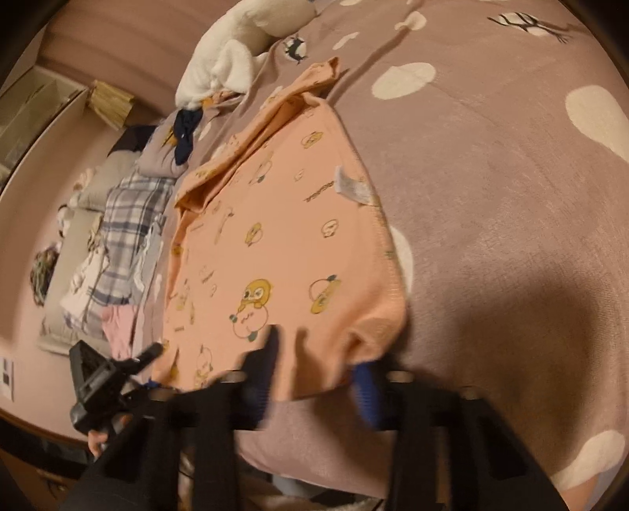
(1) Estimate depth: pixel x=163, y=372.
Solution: 25.1 cm.
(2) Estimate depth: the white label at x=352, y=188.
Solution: 12.9 cm.
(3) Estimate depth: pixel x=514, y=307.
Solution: 6.8 cm.
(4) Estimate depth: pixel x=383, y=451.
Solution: 8.1 cm.
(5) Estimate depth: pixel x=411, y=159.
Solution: 12.6 cm.
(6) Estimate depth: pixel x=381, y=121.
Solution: 15.6 cm.
